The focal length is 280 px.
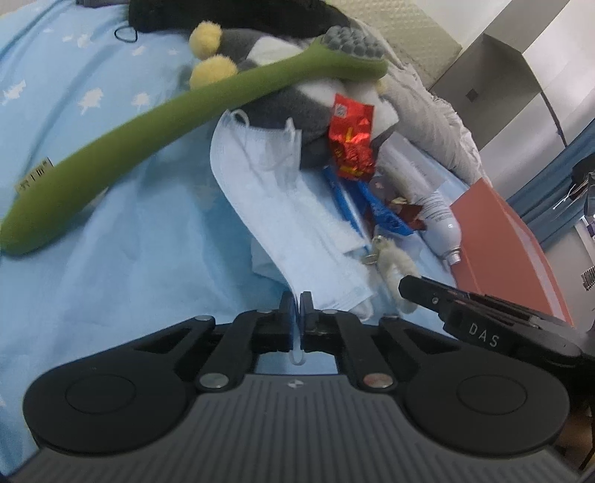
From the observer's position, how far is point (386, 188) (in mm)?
293

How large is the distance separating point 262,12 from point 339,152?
0.33m

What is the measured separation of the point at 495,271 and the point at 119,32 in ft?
2.17

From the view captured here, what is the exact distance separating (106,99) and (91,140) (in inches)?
2.65

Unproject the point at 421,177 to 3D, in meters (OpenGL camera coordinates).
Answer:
(0.134, 0.062, -0.278)

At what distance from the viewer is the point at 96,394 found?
45 mm

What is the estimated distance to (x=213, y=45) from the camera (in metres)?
0.25

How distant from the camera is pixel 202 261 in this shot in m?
0.18

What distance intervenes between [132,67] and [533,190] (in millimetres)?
2726

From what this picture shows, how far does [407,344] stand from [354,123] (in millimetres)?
279

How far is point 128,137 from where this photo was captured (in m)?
0.14

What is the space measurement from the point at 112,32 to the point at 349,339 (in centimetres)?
49.4

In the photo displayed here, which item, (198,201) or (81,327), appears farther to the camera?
(198,201)

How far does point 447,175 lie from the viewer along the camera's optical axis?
0.66 m

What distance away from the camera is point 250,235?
0.696ft

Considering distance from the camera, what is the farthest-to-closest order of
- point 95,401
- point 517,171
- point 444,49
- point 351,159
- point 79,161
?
point 517,171 > point 444,49 > point 351,159 > point 79,161 > point 95,401

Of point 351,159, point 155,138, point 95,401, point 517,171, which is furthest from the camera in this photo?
point 517,171

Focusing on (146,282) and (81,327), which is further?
(146,282)

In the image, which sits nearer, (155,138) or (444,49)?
(155,138)

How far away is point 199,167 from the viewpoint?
0.22 meters

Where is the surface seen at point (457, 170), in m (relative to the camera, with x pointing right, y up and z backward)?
(0.444, 0.179, -0.677)

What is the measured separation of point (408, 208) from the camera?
27.3cm

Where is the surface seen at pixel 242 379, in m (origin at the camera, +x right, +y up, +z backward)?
(-0.014, -0.035, -0.060)
